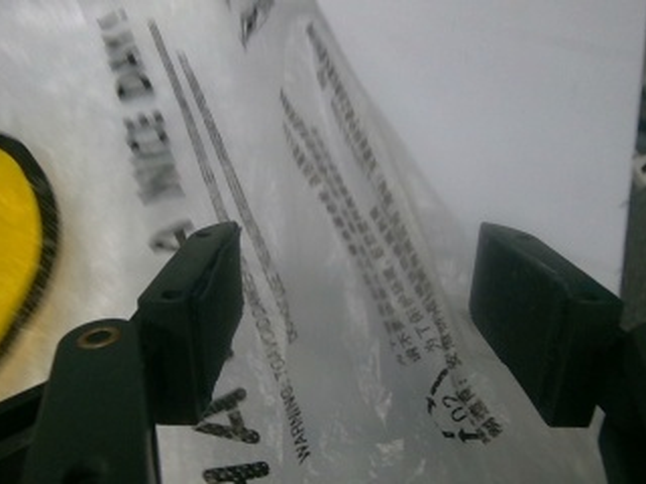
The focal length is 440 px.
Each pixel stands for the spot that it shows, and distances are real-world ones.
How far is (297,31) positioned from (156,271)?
0.379 feet

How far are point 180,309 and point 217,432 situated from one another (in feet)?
0.185

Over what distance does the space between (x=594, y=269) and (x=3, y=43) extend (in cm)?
24.3

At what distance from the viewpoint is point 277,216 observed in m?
0.142

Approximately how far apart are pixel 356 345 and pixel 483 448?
1.60 inches

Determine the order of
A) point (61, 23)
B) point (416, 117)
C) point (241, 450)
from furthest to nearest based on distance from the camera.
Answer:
point (61, 23) → point (416, 117) → point (241, 450)

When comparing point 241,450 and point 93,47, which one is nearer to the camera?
point 241,450

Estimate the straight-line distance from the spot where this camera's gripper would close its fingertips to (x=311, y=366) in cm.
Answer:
3.1

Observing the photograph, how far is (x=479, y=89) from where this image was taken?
0.548 ft

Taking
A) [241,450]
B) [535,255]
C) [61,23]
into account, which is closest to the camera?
[535,255]

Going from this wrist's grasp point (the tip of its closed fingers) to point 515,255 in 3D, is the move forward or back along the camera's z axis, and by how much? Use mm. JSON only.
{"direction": "back", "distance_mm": 26}

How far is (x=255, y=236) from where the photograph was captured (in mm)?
139

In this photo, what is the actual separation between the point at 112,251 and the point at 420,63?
134mm

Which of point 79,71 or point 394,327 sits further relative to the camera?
point 79,71

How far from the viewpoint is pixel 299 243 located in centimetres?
13.7

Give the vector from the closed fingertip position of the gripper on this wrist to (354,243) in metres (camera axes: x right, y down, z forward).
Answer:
(0.001, -0.006, 0.025)

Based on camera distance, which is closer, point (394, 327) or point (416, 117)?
point (394, 327)

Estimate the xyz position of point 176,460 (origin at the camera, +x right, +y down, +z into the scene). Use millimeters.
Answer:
(-35, 53, 105)

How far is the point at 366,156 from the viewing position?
0.497 feet

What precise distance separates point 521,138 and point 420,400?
9.9 cm

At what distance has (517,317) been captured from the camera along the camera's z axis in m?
0.086

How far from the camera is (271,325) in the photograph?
0.125 meters

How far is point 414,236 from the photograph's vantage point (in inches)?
5.42

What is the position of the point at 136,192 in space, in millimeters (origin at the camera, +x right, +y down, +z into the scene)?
(-62, -17, 146)

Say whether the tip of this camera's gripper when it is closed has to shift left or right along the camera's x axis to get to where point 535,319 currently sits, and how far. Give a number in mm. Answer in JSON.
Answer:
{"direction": "right", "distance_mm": 30}

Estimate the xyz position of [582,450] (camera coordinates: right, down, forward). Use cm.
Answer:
(5.3, 4.3, 9.0)

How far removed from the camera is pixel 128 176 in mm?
149
